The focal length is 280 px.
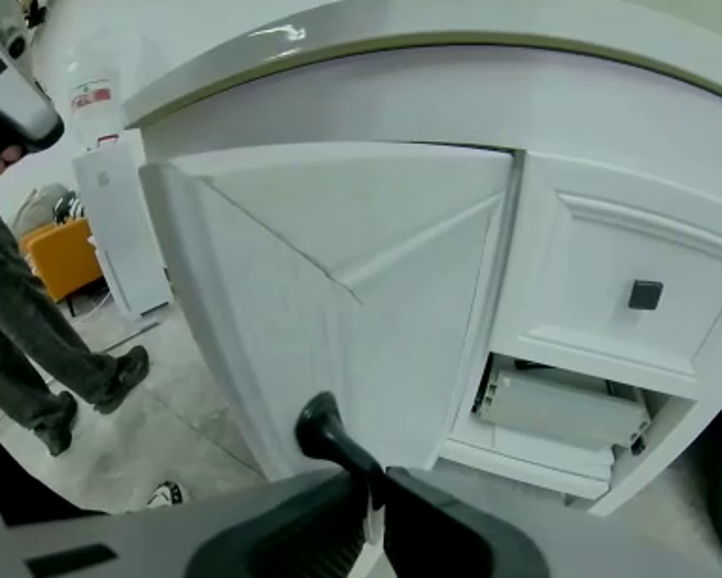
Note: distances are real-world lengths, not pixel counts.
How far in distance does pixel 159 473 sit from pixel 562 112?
1030mm

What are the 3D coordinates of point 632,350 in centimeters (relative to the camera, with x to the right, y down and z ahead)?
(29.2, 5.5, 22.8)

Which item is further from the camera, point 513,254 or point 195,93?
point 195,93

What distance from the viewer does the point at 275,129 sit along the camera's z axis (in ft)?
1.110

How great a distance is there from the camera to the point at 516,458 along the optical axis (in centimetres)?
39.5

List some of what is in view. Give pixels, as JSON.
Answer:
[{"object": "door", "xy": [322, 291]}]

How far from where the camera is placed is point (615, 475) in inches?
12.32

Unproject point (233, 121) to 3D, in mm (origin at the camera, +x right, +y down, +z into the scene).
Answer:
(-175, -234, 360)

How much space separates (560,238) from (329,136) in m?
0.263

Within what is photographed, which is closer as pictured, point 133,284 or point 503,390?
point 503,390

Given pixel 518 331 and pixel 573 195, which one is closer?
pixel 573 195

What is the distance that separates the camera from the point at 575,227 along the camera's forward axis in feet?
0.730

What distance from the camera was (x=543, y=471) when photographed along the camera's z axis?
37.4 centimetres

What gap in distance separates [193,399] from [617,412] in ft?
3.521

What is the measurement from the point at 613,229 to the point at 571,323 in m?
0.106

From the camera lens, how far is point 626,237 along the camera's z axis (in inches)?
7.89

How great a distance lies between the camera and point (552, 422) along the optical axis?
1.145 feet

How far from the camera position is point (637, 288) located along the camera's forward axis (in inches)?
7.77
